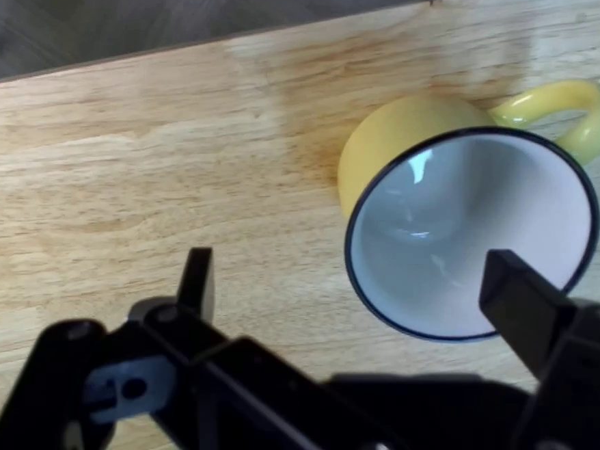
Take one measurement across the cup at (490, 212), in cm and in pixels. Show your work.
Physical size: about 9.2 cm
Edges: (347, 226), (596, 203)
Apparent size = sqrt((596 - 347)^2 + (226 - 203)^2) = 250 px
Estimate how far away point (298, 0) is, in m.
0.90
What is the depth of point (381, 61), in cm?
25.3
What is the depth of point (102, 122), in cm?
27.2
